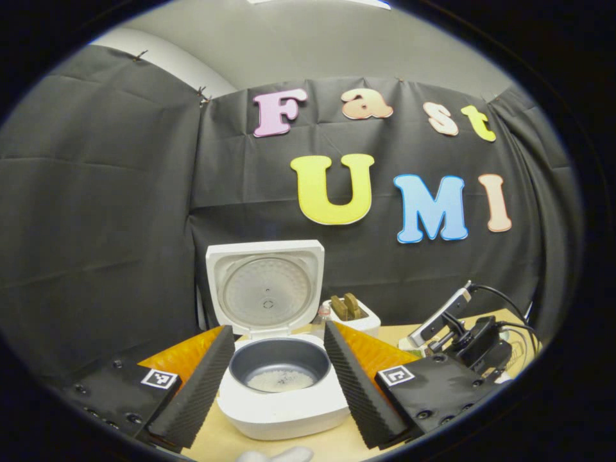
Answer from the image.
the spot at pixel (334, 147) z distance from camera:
88.8 centimetres
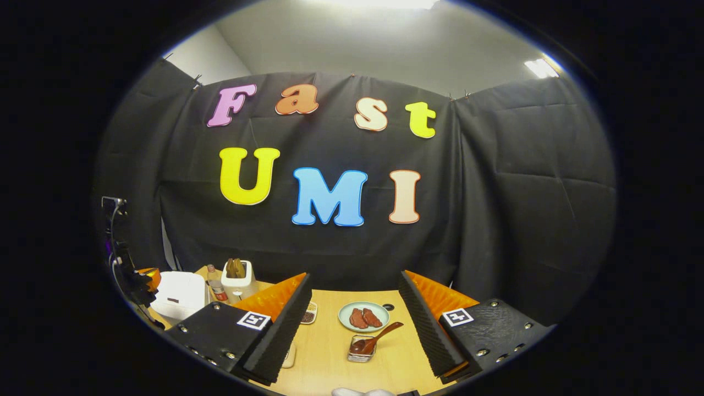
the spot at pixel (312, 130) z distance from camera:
75.8 centimetres
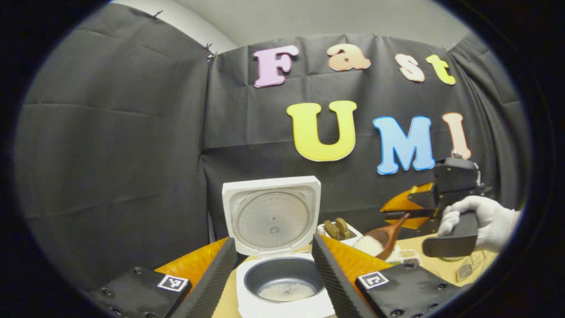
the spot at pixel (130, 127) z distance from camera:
51.4 centimetres
